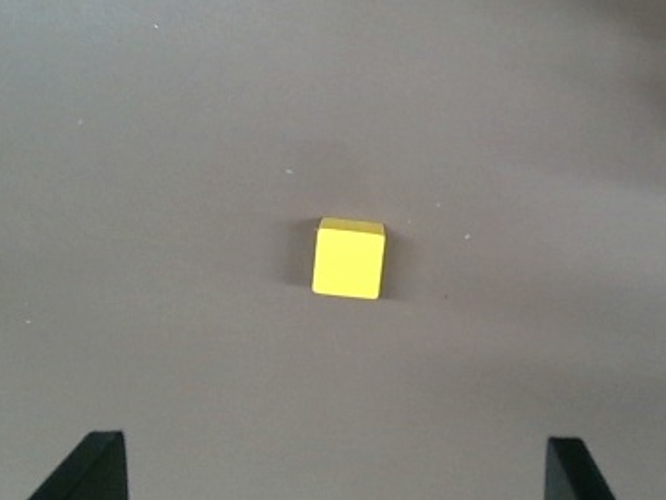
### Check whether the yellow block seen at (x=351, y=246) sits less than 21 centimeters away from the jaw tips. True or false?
False

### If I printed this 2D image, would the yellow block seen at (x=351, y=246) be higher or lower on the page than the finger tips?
Higher

